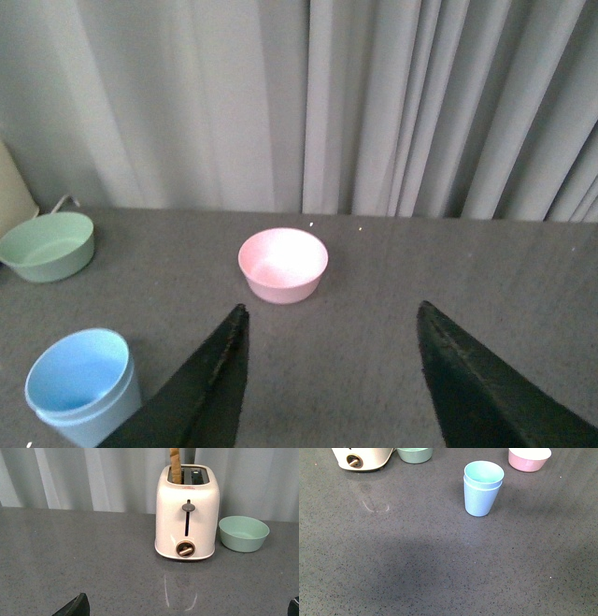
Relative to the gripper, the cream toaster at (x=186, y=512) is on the right.
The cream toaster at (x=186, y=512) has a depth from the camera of four hundred seventy-four millimetres.
